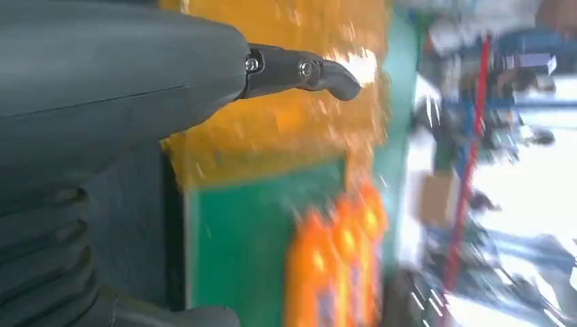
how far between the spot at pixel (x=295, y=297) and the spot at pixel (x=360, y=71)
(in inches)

15

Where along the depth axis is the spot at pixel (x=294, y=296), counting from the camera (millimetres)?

384

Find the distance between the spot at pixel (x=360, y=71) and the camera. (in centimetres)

52

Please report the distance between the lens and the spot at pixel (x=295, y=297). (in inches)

15

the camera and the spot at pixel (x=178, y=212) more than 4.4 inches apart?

Yes

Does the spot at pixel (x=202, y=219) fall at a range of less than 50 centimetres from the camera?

Yes

